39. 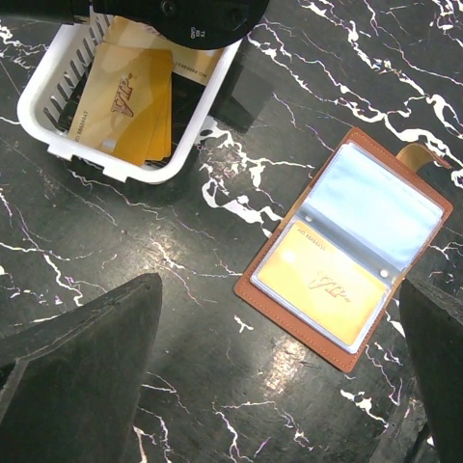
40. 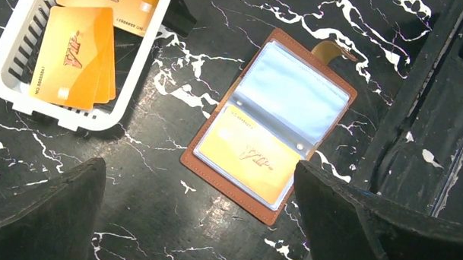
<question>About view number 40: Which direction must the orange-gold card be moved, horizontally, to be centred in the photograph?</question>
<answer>right</answer>
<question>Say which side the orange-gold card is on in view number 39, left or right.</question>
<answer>right</answer>
